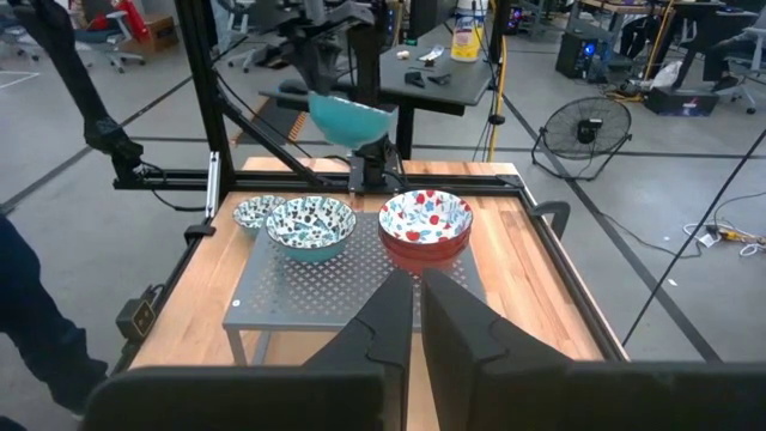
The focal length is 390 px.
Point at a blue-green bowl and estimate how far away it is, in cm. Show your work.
Pixel: (312, 222)
Edges: (311, 196), (311, 261)
Apparent size = 261 - 196 = 65 px
Physical size ≈ 9.2 cm
Distance = focal length × physical size / apparent size = 390 × 9.2 / 65 = 55.2 cm
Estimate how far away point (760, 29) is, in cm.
360.6
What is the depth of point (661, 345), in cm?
166.3
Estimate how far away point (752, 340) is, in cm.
169.7
